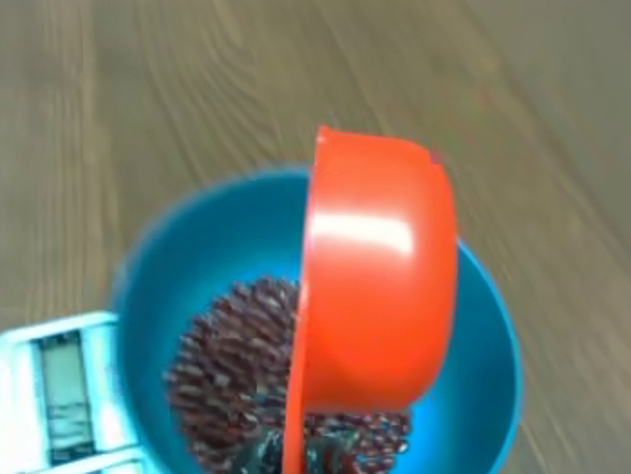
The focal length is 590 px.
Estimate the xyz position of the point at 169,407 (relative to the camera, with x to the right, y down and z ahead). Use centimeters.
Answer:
(-6.4, 7.5, 25.4)

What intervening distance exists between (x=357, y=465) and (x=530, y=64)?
425 millimetres

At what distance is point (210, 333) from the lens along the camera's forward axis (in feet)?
0.931

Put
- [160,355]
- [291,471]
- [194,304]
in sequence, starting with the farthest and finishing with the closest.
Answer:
[194,304], [160,355], [291,471]

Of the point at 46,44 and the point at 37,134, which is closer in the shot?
the point at 37,134

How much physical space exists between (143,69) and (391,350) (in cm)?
40.9

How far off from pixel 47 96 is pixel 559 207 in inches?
15.57

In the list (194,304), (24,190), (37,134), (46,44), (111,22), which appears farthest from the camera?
(111,22)

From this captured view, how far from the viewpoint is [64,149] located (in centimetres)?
39.2

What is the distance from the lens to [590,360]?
1.258 ft

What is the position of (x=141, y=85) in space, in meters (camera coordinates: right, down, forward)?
(-0.131, -0.114, 0.446)

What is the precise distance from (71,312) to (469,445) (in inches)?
8.69

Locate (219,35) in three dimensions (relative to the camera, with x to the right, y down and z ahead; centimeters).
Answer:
(-8.2, -17.1, 50.4)

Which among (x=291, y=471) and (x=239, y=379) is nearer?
(x=291, y=471)

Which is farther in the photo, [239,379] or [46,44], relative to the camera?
[46,44]

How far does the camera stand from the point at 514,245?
433mm

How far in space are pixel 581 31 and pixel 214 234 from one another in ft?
1.234

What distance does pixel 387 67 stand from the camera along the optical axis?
0.530m

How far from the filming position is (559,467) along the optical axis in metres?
0.333

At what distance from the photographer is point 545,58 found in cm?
52.7

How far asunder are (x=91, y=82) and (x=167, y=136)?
7.6 centimetres

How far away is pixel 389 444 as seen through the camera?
272mm

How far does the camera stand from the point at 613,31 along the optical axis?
45.5cm
